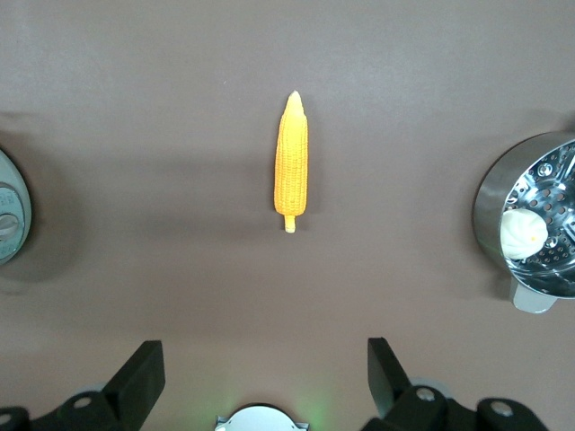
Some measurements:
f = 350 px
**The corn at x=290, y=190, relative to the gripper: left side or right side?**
Easy: right.

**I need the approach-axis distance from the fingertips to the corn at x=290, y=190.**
36.4 centimeters or so.

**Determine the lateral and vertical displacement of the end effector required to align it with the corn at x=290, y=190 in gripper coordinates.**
The gripper should go 1.6 centimeters right and 5.7 centimeters up.

